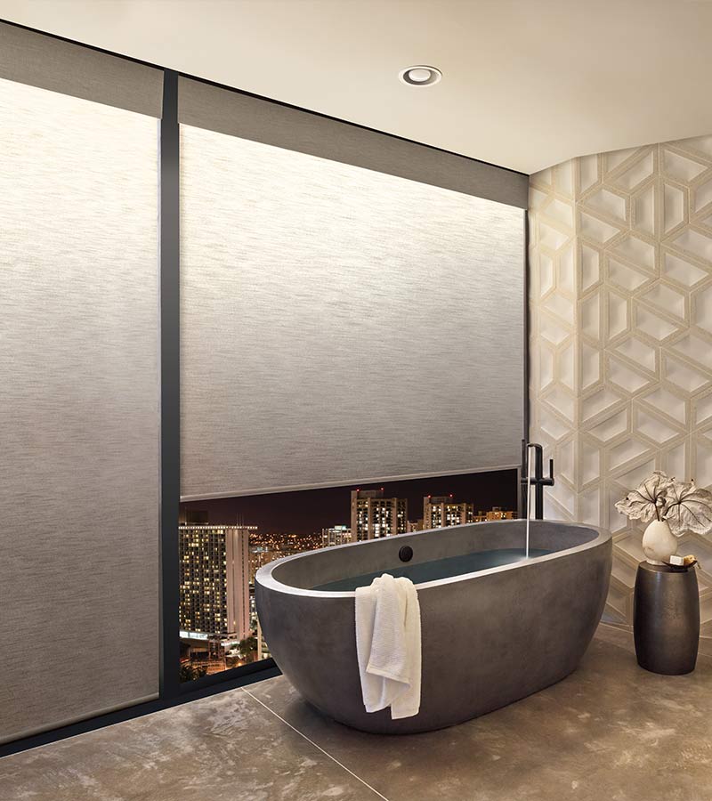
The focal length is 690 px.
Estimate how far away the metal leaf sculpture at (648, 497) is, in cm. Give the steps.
Edge pixels: (615, 508), (674, 480)
Physical size ≈ 31.1 cm
Apparent size = √((674 - 615)² + (508 - 480)²) = 65 px
Distance = focal length · physical size / apparent size = 690 · 31.1 / 65 = 330.1 cm
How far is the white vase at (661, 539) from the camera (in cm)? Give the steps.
Edge pixels: (659, 520), (659, 564)
Physical size ≈ 20.2 cm
Apparent size = 564 - 520 = 44 px
Distance = focal length · physical size / apparent size = 690 · 20.2 / 44 = 316.8 cm
